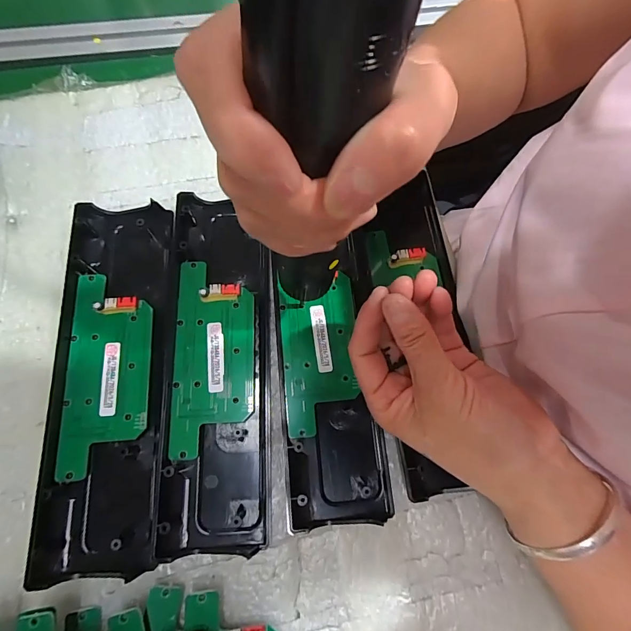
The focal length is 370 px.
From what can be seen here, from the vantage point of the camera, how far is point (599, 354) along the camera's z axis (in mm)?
150

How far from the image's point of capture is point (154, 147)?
0.31 metres

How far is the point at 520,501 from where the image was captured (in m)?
0.17

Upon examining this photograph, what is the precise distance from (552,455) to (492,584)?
0.12 meters

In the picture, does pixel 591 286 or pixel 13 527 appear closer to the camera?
pixel 591 286

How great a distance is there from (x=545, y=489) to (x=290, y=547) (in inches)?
6.13

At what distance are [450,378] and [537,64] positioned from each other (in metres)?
0.23

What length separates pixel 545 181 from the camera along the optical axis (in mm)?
176

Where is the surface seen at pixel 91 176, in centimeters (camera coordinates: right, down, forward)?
(-18.5, -11.5, 30.4)

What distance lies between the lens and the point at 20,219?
28.9cm

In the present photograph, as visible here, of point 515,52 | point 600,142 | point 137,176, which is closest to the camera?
point 600,142

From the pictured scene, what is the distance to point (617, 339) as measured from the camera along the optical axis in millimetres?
145

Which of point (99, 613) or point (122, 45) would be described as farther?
point (122, 45)

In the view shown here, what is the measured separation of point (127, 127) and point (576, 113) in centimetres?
32.5

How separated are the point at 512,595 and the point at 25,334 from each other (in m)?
0.37

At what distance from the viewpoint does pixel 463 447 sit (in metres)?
0.17

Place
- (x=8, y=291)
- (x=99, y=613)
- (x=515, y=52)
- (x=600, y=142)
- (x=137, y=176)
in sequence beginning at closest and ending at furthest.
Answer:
1. (x=600, y=142)
2. (x=99, y=613)
3. (x=515, y=52)
4. (x=8, y=291)
5. (x=137, y=176)

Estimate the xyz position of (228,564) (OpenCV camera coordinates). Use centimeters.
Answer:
(-5.5, 15.7, 23.2)

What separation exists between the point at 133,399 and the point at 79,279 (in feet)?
0.32

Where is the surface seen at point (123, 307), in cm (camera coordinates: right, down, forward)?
(-13.5, -0.5, 25.9)

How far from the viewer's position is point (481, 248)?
0.905ft

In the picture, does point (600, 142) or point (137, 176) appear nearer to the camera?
point (600, 142)

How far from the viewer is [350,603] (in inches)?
9.00
